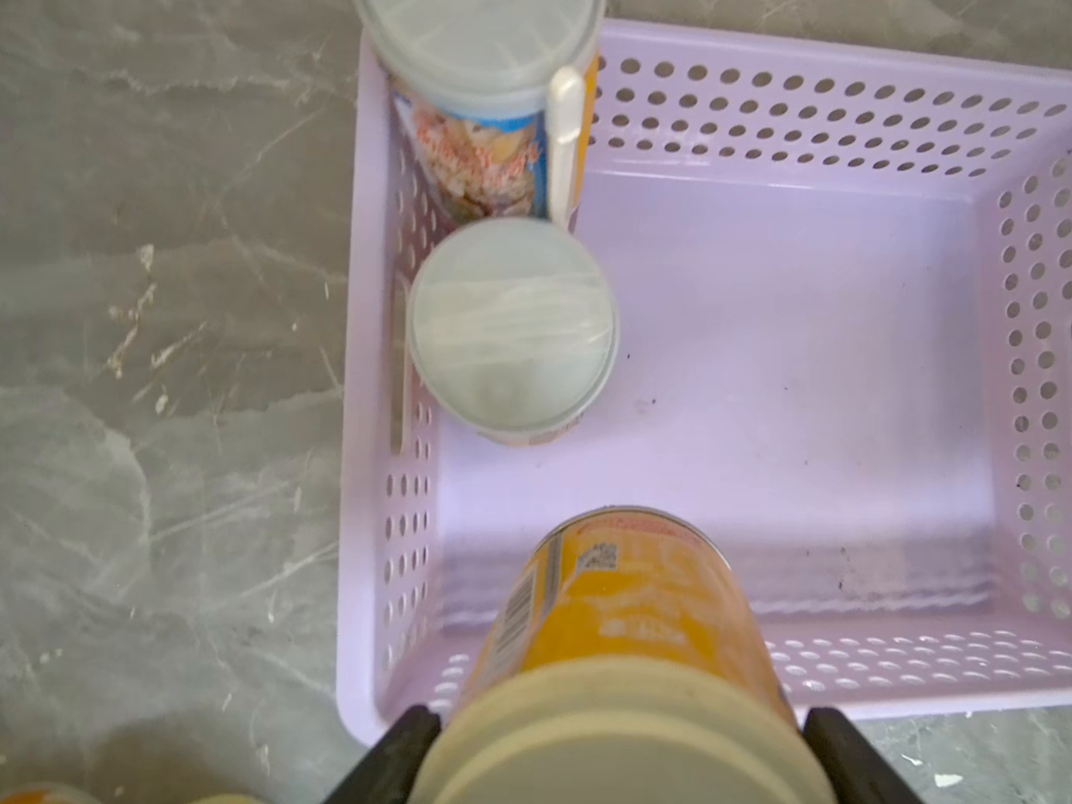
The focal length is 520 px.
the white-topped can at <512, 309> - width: 7 cm
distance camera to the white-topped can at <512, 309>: 18 cm
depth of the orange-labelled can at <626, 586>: 9 cm
